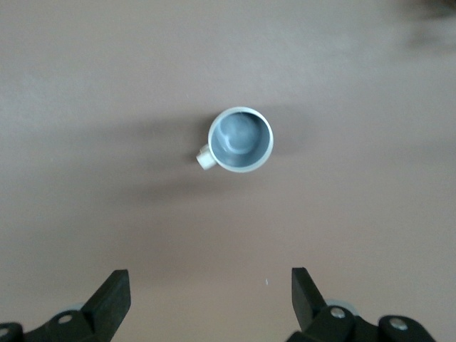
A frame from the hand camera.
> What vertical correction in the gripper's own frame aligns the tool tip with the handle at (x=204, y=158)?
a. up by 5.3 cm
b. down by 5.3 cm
a. up by 5.3 cm
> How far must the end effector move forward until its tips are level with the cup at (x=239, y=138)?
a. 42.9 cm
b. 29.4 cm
b. 29.4 cm
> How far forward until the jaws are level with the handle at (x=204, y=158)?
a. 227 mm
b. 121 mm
a. 227 mm
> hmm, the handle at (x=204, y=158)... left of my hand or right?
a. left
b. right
a. left
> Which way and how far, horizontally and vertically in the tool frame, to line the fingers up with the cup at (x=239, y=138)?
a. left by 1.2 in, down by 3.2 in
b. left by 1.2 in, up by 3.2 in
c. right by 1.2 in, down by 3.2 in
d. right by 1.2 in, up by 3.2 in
d. right by 1.2 in, up by 3.2 in
